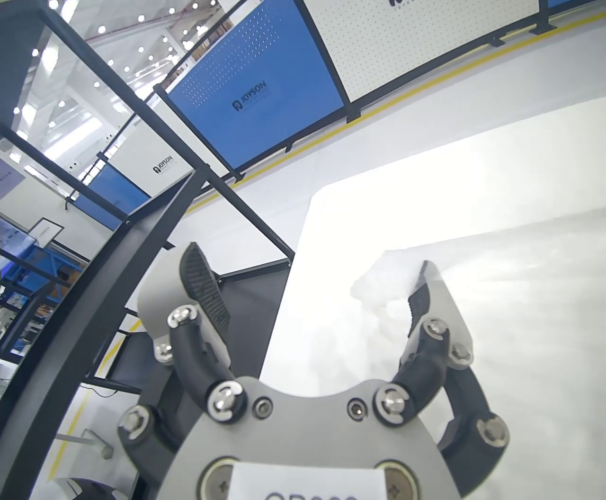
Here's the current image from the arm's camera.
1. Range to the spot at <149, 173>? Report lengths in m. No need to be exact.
about 2.6 metres
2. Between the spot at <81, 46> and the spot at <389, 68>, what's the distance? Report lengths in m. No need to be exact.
about 2.1 metres
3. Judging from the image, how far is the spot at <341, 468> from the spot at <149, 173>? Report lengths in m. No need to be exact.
about 3.3 metres
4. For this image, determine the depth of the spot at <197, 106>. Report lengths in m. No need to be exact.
about 2.0 metres
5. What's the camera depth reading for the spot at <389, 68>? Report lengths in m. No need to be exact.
about 1.8 metres
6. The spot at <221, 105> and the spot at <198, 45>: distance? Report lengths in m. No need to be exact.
about 0.5 metres
